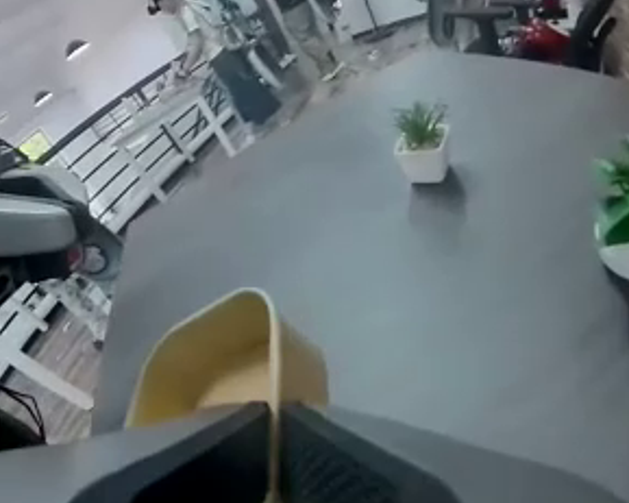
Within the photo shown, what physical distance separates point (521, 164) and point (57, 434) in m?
2.144

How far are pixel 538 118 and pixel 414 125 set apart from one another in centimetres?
17.7

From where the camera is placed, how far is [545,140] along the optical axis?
32.4 cm

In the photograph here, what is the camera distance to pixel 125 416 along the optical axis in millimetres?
290

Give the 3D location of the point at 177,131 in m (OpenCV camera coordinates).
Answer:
(-1.558, -1.385, 3.424)

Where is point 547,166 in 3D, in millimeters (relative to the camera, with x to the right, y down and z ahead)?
(240, -85, 298)

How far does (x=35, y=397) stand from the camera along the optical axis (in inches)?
62.54

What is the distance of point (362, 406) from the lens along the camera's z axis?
219 mm

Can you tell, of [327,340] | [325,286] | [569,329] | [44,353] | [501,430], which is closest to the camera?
[501,430]

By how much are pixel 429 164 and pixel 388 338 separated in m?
0.192

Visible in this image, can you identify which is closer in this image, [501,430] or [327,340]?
[501,430]

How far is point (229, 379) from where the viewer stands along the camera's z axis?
18.4cm

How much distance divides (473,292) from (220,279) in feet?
0.916

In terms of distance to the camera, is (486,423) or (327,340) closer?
(486,423)

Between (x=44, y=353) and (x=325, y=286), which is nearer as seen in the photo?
(x=325, y=286)

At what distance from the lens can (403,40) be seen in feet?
11.857

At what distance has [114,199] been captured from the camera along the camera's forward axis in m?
3.075

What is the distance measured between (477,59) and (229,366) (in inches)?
26.36

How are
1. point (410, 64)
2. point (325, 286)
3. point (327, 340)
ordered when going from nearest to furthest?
point (327, 340) → point (325, 286) → point (410, 64)

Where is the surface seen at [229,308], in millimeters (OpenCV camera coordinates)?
(-46, 31, 173)

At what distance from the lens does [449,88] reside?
1.650 ft

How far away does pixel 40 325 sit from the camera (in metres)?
2.099

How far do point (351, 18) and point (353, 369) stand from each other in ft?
16.594
